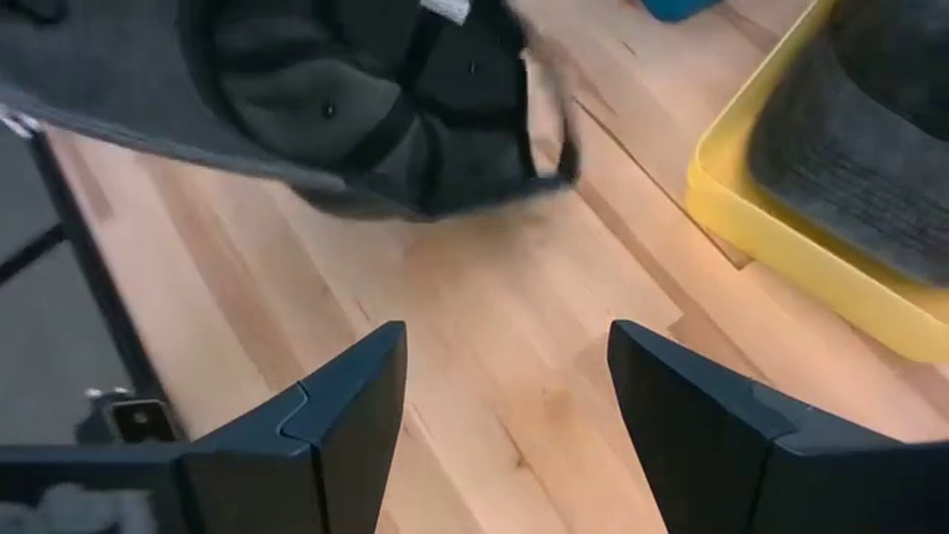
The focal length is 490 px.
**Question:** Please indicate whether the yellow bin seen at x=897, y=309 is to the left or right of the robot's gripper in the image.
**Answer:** right

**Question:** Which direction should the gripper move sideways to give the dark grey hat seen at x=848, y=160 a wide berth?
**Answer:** left

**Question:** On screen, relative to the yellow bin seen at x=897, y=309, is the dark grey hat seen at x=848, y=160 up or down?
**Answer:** up

